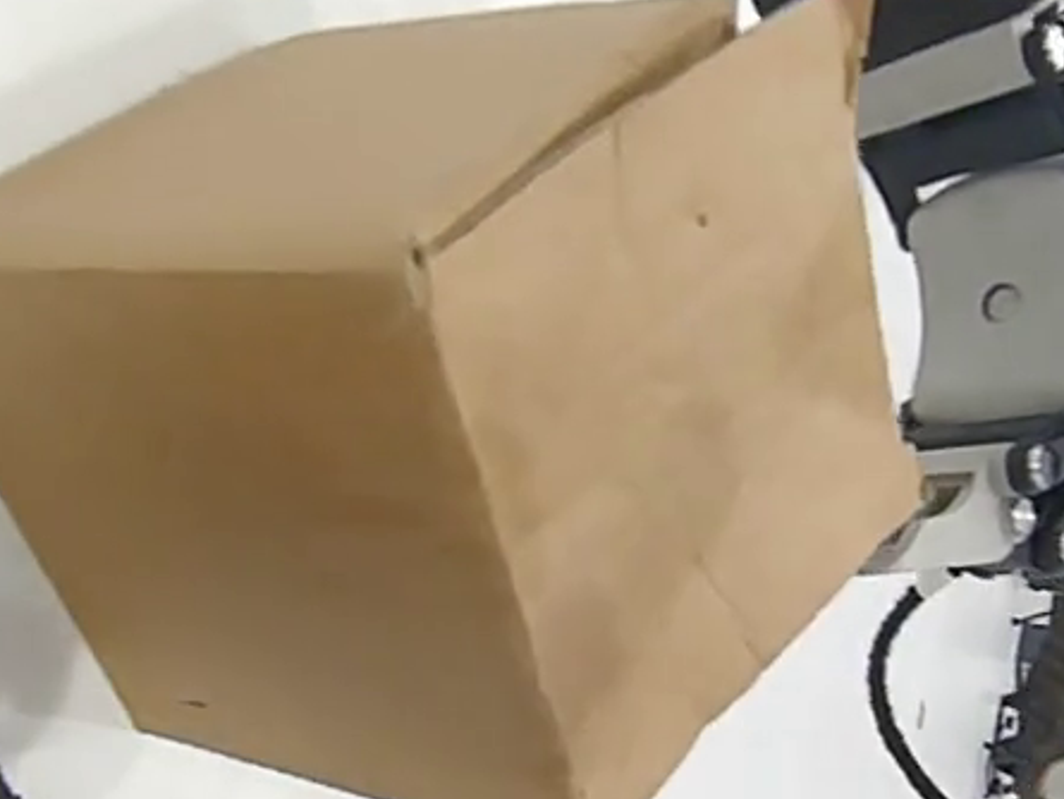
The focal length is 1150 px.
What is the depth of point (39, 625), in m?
0.157
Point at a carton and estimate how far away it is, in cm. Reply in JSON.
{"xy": [395, 417], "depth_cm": 10.5}
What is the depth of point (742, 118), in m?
0.128
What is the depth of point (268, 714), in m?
0.147
